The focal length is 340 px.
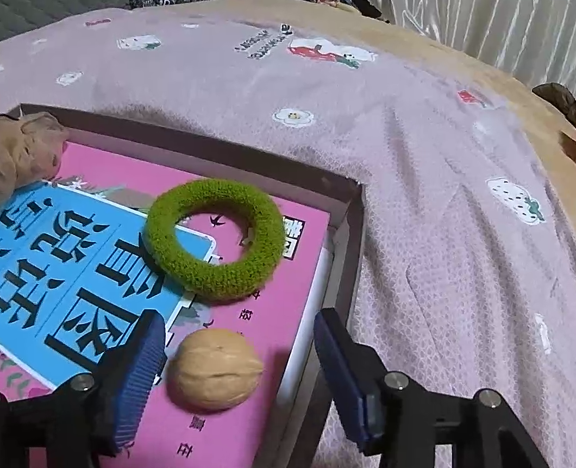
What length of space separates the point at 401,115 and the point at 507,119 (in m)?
0.295

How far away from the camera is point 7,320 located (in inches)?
4.88

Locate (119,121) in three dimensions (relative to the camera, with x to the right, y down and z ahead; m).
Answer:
(-0.124, -0.085, 0.217)

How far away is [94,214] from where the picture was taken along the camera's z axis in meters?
0.184

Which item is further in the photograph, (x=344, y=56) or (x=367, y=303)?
(x=344, y=56)

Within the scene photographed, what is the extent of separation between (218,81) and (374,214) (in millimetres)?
228

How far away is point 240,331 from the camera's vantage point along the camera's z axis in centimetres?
15.2

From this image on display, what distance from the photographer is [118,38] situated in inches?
16.51

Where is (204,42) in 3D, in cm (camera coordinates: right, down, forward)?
(-11.8, -29.2, 43.6)

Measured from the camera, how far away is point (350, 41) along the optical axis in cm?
58.8

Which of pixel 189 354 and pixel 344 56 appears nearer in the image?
pixel 189 354

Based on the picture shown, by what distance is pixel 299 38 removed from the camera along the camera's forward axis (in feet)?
1.744

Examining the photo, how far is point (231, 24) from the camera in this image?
1.792 feet

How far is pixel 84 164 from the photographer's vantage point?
214 millimetres

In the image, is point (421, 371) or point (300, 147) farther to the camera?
point (300, 147)

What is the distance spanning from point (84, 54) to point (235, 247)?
413mm

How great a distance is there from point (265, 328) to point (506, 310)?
0.160m

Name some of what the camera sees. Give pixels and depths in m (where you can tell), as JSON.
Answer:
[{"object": "pink strawberry bedsheet", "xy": [435, 187], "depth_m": 0.254}, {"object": "shallow box", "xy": [344, 225], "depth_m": 0.199}, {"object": "green hair ring", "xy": [212, 238]}, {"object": "beige plastic bag", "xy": [5, 154], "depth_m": 0.160}, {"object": "walnut", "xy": [216, 374], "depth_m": 0.111}]
